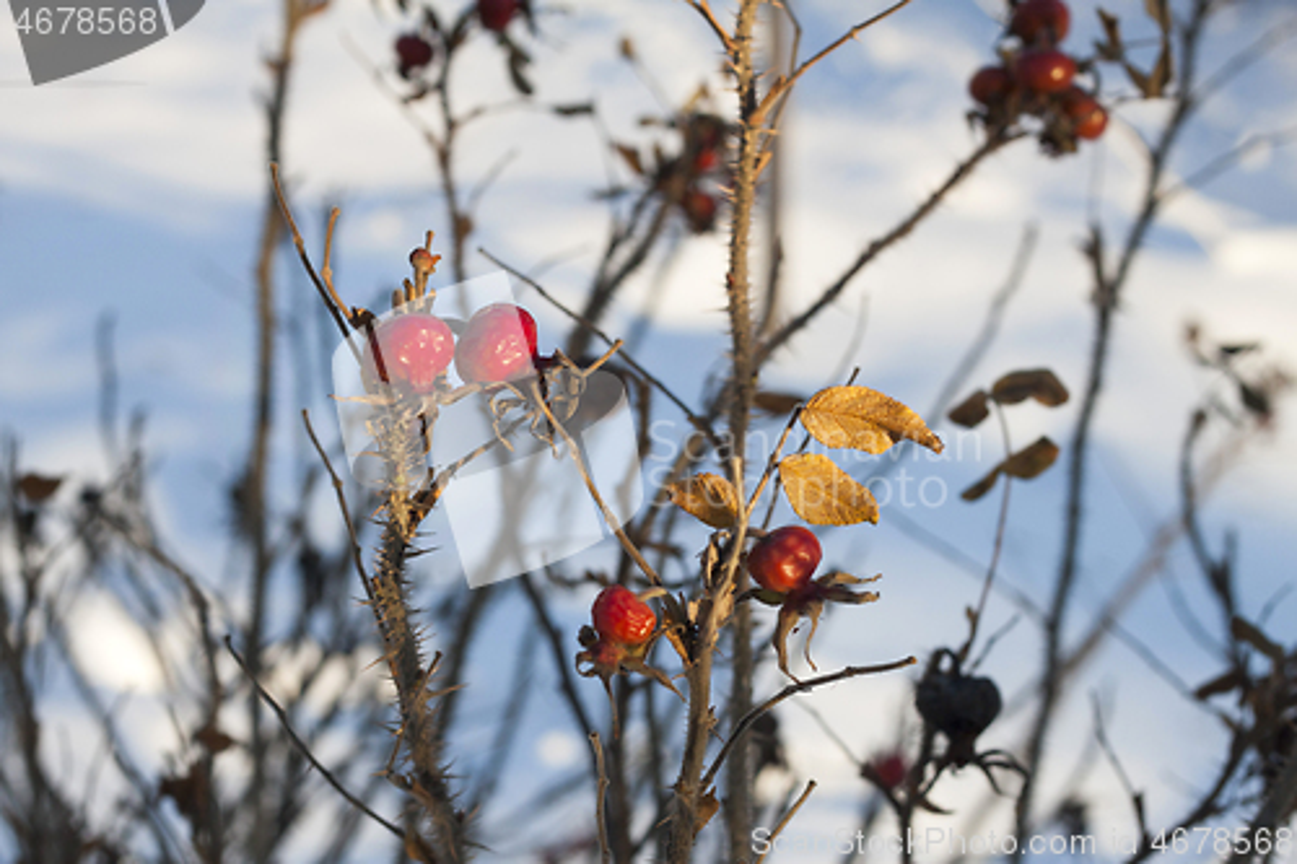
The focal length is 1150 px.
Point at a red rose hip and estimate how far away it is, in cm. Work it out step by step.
Pixel: (496, 346)
Opposite edges: (460, 377), (530, 315)
Size in the image = √((530 - 460)² + (377 - 315)²) = 94 px
Physical size ≈ 2.1 cm
Depth = focal length · physical size / size in the image = 1150 · 2.1 / 94 = 25.7 cm
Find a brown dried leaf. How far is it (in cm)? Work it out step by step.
Pixel: (865, 421)
Opposite edges: (802, 411), (940, 439)
Size in the image = √((940 - 802)² + (439 - 411)²) = 141 px
Physical size ≈ 3.3 cm
Depth = focal length · physical size / size in the image = 1150 · 3.3 / 141 = 26.9 cm
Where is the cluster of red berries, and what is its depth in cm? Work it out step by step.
Pixel: (439, 348)
Opposite edges: (364, 359), (535, 338)
Size in the image = √((535 - 364)² + (359 - 338)²) = 172 px
Physical size ≈ 3.8 cm
Depth = focal length · physical size / size in the image = 1150 · 3.8 / 172 = 25.4 cm
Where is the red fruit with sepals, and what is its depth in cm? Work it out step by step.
Pixel: (408, 354)
Opposite edges: (361, 374), (452, 333)
Size in the image = √((452 - 361)² + (374 - 333)²) = 100 px
Physical size ≈ 2.2 cm
Depth = focal length · physical size / size in the image = 1150 · 2.2 / 100 = 25.3 cm
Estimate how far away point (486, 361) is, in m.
0.256
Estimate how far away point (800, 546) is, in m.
0.255
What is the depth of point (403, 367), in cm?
25.2
